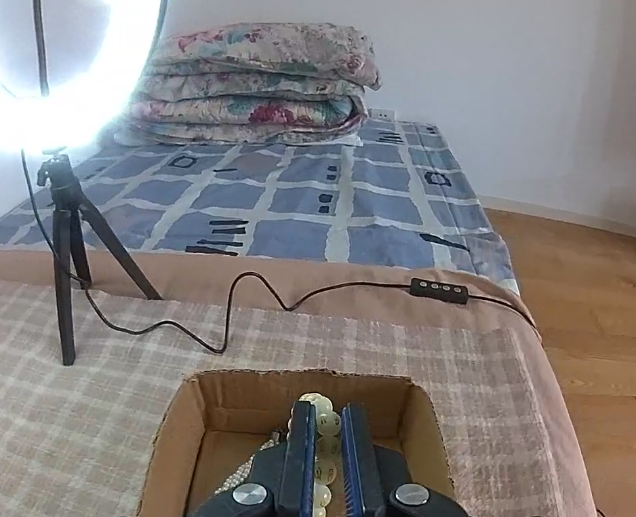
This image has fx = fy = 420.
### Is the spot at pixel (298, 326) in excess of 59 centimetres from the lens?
No.

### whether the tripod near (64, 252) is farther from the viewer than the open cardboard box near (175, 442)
Yes.

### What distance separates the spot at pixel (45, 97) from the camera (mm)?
From the lens, the spot at pixel (45, 97) is about 286 millimetres away.

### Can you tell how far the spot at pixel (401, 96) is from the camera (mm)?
The spot at pixel (401, 96) has a depth from the camera of 1407 millimetres.

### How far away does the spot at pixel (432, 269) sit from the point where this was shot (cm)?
The spot at pixel (432, 269) appears at a camera distance of 52 centimetres.

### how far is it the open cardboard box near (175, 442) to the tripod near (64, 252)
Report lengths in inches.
The distance of the open cardboard box near (175, 442) from the tripod near (64, 252) is about 9 inches.

